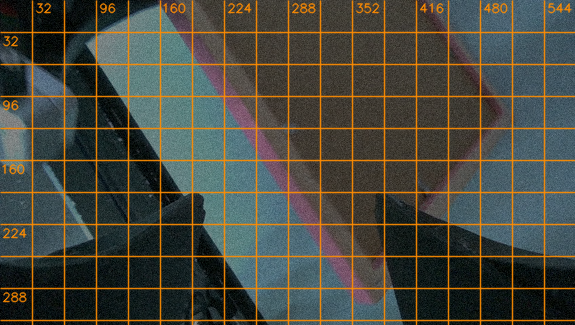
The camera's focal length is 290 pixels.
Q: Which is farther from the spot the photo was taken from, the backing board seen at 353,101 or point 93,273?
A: backing board seen at 353,101
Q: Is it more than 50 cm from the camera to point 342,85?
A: No.
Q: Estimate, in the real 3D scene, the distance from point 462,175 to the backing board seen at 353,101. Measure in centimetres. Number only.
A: 14.7
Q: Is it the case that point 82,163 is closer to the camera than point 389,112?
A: No.
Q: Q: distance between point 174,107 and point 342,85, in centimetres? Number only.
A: 27.6
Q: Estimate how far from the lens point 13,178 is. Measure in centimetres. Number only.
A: 44.9
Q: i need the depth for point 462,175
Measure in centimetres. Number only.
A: 30.0
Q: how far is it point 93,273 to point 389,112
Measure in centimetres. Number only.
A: 26.3
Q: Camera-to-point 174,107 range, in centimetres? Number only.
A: 42.7
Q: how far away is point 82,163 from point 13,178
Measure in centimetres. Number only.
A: 11.9
